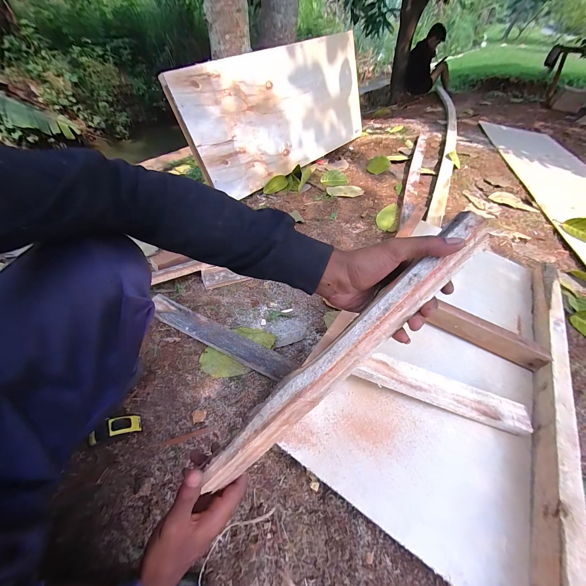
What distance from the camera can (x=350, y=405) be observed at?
55.3cm

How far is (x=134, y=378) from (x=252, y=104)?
1185 mm

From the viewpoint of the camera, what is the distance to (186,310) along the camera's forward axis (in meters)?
0.70

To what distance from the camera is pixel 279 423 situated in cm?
29.6

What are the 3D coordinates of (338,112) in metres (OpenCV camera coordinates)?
(0.265, -1.055, 1.517)

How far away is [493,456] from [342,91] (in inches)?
67.93

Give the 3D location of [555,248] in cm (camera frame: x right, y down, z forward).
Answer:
(110.2, -18.8, 109.2)

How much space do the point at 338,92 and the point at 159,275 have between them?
56.32 inches

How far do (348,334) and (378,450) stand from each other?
356mm

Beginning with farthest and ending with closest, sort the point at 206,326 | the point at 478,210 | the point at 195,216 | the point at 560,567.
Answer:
the point at 478,210 → the point at 206,326 → the point at 560,567 → the point at 195,216

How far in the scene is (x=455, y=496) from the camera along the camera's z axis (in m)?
0.46

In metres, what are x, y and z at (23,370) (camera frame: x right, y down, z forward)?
(-0.283, 0.082, 0.273)

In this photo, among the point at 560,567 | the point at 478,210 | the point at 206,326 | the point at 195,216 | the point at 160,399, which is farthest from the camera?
the point at 478,210

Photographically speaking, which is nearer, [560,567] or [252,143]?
[560,567]

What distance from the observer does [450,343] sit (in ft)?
2.23

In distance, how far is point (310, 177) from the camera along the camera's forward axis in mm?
1383

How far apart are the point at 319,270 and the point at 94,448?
576 mm

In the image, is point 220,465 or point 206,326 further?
point 206,326

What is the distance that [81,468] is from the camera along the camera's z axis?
1.596 feet

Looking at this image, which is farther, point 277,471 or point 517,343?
point 517,343

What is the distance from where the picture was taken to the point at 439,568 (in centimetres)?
39.3

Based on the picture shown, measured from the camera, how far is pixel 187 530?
0.933ft

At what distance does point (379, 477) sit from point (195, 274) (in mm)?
695
